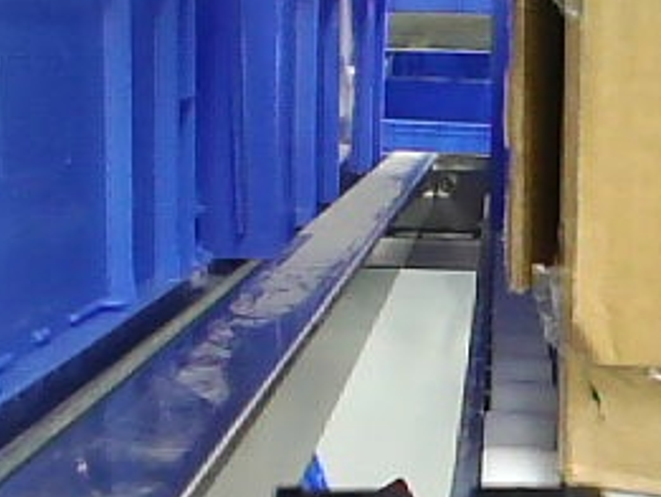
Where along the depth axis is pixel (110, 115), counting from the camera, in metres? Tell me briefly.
0.45 metres from the camera.
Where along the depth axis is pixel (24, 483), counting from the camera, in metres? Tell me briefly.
0.31 metres from the camera.
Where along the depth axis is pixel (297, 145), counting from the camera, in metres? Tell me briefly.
0.62 metres from the camera.
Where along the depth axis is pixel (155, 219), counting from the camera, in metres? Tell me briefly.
0.51 metres from the camera.
